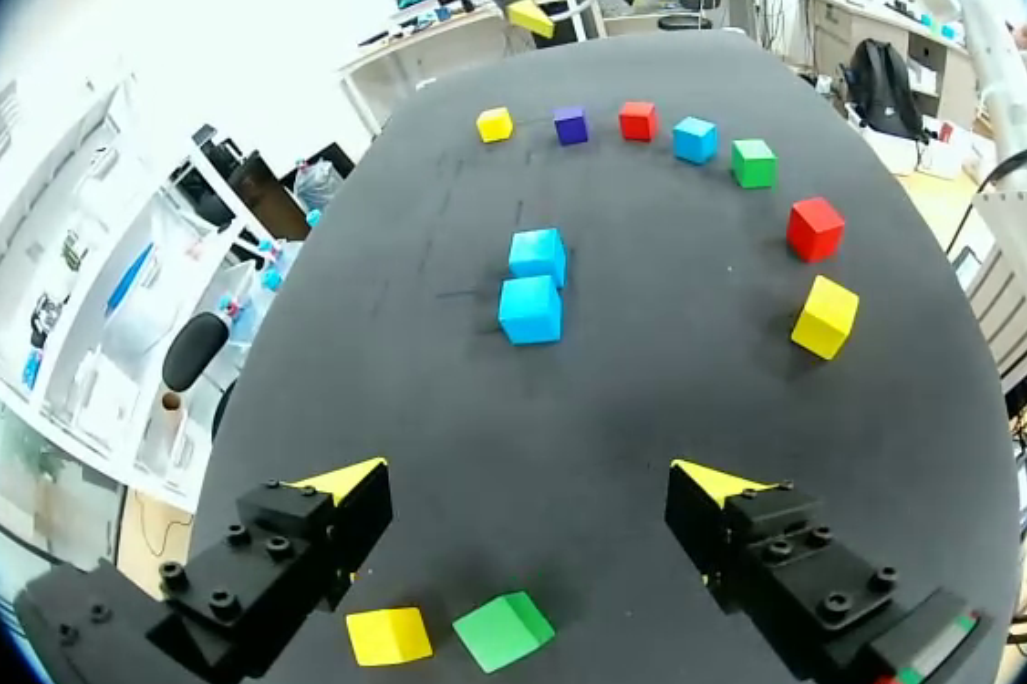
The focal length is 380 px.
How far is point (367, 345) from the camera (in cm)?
28.6
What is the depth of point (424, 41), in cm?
248.3
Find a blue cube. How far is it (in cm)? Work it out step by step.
Position in the image: (531, 303)
Edge pixels: (529, 278), (529, 343)
Span in the image = 343 - 278 = 65 px
Physical span ≈ 4.0 cm
Depth = focal length · physical span / span in the image = 380 · 4.0 / 65 = 23.4 cm
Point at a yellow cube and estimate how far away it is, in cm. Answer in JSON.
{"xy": [823, 327], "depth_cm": 16.1}
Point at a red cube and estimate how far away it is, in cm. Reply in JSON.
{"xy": [814, 225], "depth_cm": 19.0}
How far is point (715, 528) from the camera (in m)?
0.070
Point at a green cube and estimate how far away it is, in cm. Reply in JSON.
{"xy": [506, 628], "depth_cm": 12.5}
